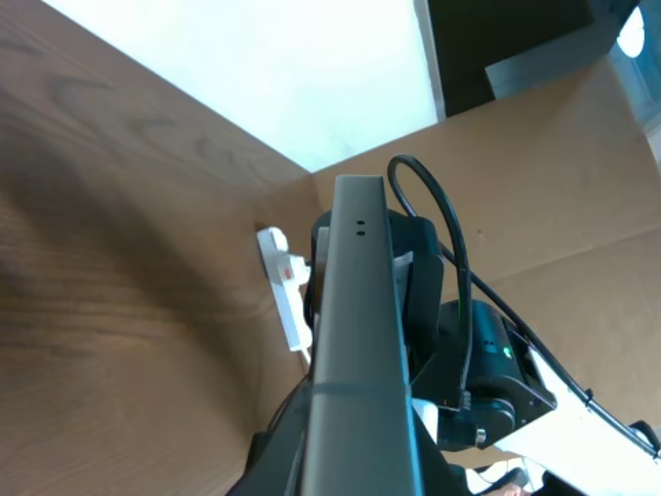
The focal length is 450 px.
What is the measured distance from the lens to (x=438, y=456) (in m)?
0.066

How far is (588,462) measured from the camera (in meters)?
0.288

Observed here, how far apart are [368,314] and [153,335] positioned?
1.373 ft

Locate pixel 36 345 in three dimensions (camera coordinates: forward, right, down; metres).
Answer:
(0.341, -0.214, 0.071)

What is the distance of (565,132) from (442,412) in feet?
3.033

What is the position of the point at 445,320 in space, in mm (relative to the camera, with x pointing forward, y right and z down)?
(276, 72, 45)

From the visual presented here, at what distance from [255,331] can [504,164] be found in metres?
0.693

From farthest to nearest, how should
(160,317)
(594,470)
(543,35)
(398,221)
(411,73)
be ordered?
(543,35)
(411,73)
(160,317)
(594,470)
(398,221)

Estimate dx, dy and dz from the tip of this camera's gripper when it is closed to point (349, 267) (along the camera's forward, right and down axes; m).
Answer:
(0.006, -0.002, -0.029)

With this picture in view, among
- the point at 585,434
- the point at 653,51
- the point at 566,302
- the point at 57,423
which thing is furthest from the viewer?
the point at 653,51

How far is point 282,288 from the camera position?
2.433 feet

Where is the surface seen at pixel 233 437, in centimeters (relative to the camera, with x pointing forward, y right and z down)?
(52.3, -11.1, 21.8)

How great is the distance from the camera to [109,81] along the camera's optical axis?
52.4 cm

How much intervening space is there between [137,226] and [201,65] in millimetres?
275

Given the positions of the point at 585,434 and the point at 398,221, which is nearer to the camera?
the point at 398,221

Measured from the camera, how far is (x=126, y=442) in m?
0.384

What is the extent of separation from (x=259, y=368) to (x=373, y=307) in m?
0.573

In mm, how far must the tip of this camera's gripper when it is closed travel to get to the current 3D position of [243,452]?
493

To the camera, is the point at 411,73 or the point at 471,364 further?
the point at 411,73

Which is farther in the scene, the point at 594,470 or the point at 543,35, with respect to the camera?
the point at 543,35

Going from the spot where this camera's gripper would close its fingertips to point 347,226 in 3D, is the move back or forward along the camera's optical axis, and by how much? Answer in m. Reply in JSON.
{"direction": "forward", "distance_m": 0.020}

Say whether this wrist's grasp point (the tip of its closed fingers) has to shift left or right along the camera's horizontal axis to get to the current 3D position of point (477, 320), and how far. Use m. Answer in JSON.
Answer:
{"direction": "right", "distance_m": 0.087}

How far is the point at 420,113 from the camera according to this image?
100.0 cm

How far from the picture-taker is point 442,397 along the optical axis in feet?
0.793

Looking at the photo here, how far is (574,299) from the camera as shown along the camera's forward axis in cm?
93.8

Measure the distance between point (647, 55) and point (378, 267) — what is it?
11.185 ft

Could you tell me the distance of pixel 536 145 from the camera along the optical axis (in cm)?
98.2
